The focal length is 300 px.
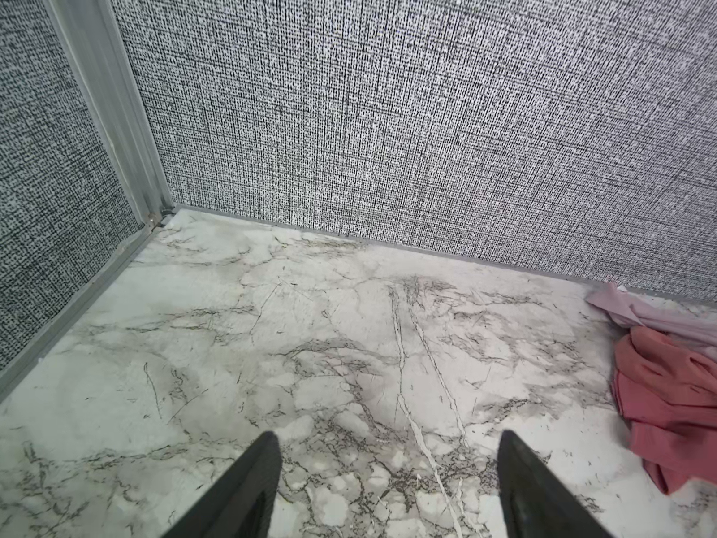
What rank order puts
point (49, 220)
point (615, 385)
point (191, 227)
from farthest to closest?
point (191, 227), point (49, 220), point (615, 385)

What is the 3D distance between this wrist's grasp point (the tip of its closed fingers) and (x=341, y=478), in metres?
0.21

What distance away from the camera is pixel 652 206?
446 millimetres

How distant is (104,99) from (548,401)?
0.65 metres

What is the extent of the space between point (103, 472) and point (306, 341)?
0.19 metres

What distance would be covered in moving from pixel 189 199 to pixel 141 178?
6.6 centimetres

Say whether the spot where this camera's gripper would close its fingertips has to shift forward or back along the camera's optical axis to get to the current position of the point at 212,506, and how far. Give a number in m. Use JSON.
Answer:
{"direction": "back", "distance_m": 0.027}

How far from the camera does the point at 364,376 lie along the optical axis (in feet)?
1.09

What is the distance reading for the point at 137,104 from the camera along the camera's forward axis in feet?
1.41

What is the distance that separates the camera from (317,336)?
361 millimetres

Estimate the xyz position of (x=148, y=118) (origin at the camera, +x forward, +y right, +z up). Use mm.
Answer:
(452, -290, 196)

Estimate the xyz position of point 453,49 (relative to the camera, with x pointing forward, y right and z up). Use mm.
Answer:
(357, 116, 247)

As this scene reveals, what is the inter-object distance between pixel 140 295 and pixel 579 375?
21.54 inches

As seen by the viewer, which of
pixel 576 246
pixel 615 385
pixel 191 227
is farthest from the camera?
pixel 576 246

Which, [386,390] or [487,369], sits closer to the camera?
[386,390]

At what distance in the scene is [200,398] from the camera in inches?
11.80

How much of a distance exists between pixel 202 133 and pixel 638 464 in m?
0.67

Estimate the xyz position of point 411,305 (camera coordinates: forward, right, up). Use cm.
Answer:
(41.2, 7.6, -4.7)

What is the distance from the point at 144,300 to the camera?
37.0 centimetres

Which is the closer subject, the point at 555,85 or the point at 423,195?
the point at 555,85

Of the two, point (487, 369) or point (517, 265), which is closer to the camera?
point (487, 369)

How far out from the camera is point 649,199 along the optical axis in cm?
43.9

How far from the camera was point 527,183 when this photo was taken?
0.45 metres

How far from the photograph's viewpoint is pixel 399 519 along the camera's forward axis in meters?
0.25

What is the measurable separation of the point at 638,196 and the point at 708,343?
0.22 meters

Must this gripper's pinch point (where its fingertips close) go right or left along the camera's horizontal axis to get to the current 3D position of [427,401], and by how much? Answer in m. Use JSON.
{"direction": "right", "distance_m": 0.068}

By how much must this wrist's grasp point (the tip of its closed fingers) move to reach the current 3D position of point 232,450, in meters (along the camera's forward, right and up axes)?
(0.179, -0.117, -0.096)
